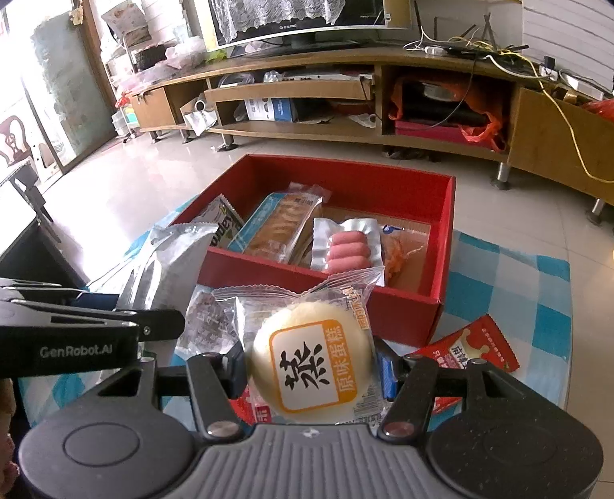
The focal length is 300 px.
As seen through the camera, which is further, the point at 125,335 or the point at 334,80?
the point at 334,80

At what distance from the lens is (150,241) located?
19.7cm

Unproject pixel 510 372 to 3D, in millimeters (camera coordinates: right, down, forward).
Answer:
(179, 104, 201)

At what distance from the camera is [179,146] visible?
1493 mm

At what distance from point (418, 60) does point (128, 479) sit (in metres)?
0.903

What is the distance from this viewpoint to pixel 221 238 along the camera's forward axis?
347mm

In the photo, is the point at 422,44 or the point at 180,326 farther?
the point at 422,44

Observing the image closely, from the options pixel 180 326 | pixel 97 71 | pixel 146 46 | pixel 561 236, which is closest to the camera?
pixel 180 326

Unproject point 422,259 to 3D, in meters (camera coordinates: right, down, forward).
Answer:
(0.123, 0.010, 0.304)

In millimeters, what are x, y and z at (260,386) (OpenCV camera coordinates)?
(-18, 53, 106)

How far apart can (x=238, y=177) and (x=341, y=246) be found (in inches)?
7.79

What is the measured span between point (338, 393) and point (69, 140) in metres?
3.015

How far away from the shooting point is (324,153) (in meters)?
1.083

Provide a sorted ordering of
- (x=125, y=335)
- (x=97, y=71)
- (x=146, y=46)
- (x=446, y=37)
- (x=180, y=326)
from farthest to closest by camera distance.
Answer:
1. (x=97, y=71)
2. (x=146, y=46)
3. (x=446, y=37)
4. (x=180, y=326)
5. (x=125, y=335)

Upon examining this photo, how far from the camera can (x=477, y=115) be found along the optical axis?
2.313ft

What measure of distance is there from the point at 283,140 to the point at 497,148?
84.9 centimetres

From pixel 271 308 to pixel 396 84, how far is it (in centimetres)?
87.1

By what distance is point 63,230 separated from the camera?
1.188 metres

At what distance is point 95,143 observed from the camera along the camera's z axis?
2.131 metres

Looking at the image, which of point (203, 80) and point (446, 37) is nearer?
point (446, 37)

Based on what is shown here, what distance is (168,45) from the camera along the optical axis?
1.333 meters

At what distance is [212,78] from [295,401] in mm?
1273

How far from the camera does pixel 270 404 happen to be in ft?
0.337
